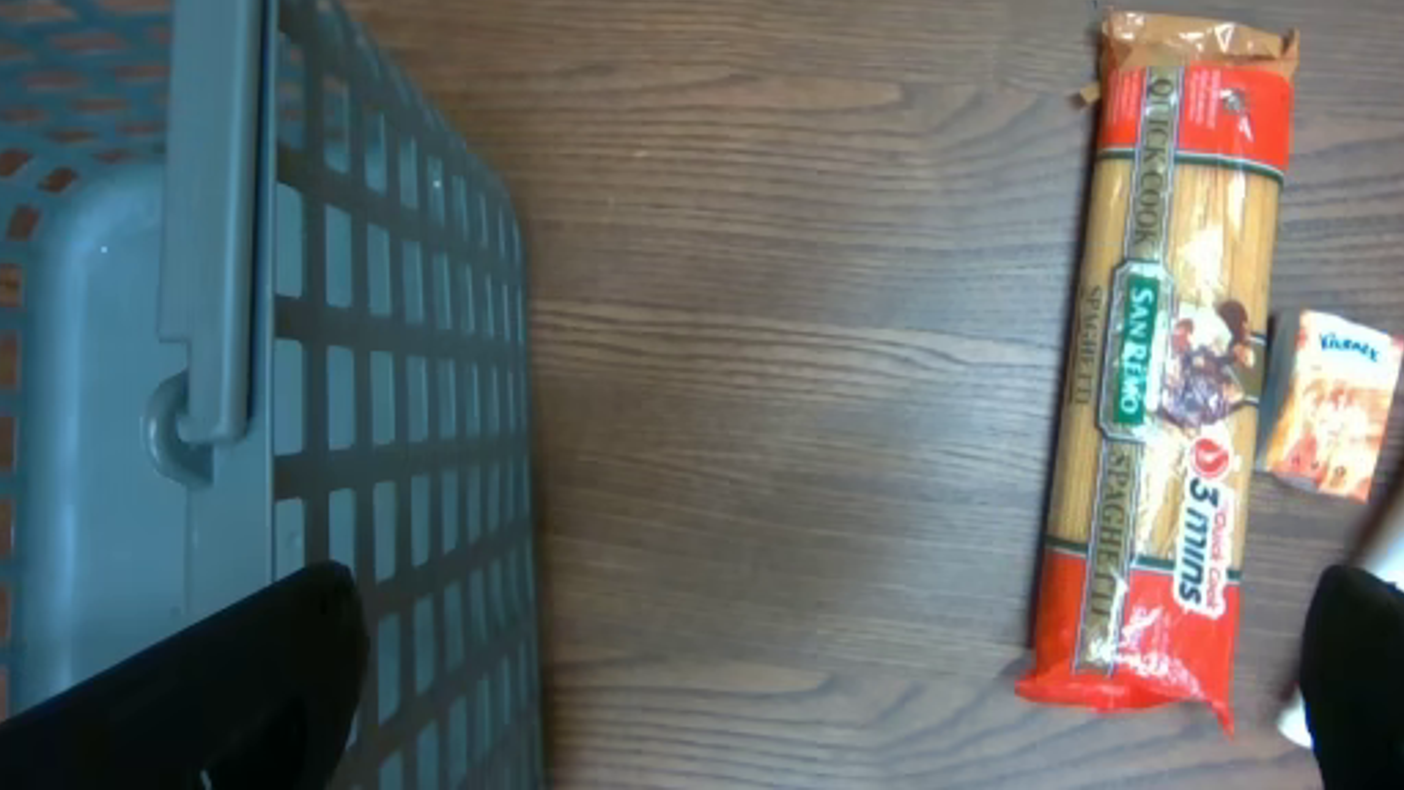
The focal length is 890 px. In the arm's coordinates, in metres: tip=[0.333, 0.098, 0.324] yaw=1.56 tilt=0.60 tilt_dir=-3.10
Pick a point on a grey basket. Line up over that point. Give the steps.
Grey basket: at (234, 393)
Going straight down, the gripper lands at: (842, 468)
Offset right in the image ≈ -0.111 m
Offset up in the image ≈ 0.025 m
Image right, in the arm's axes = (cos(yaw), sin(yaw)) = (cos(1.56), sin(1.56)) = (0.011, 1.000)
Image up, in the arm's axes = (-sin(yaw), cos(yaw)) = (-1.000, 0.011)
Move = offset right × image right + offset up × image up = -0.111 × (0.011, 1.000) + 0.025 × (-1.000, 0.011) = (-0.026, -0.111) m
Goal = tip + move = (0.333, 0.098) + (-0.026, -0.111) = (0.307, -0.013) m
Length of the move = √((-0.026)² + (-0.111)²) = 0.114 m
Lined up to begin with (within 0.02 m)? 0.114 ≥ 0.02, so no
